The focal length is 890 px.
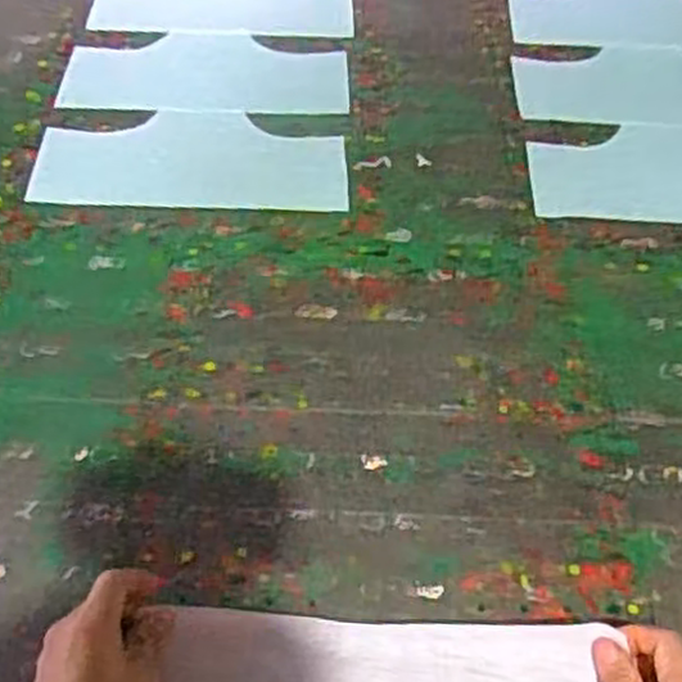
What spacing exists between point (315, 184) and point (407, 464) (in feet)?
1.076

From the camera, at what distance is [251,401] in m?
0.711

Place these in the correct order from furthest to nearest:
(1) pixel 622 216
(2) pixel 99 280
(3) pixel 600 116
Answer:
(3) pixel 600 116 → (1) pixel 622 216 → (2) pixel 99 280

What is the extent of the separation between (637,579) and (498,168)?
1.464 ft

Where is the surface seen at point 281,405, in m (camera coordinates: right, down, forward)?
(-0.047, 0.052, 0.709)

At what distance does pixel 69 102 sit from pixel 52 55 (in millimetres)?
94

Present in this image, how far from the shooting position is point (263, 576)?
1.998ft

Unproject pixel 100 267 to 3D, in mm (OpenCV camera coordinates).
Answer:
(-218, -66, 801)

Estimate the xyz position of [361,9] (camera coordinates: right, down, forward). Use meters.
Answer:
(0.024, -0.396, 1.085)

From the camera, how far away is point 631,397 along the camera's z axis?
0.728 meters

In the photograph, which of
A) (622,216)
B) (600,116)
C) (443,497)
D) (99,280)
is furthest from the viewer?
(600,116)

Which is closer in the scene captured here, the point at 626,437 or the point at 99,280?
the point at 626,437

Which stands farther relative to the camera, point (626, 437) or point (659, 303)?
point (659, 303)

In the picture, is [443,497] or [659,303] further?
[659,303]

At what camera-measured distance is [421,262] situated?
821 mm

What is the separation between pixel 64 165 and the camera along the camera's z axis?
34.98 inches

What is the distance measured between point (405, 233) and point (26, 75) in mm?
476

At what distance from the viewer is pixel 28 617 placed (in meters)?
0.581

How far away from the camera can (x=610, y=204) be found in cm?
87.8

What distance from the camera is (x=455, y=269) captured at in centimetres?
81.8

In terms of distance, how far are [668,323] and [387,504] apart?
31.2cm

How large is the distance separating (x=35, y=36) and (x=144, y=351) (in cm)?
50.6

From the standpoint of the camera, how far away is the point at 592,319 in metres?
0.784
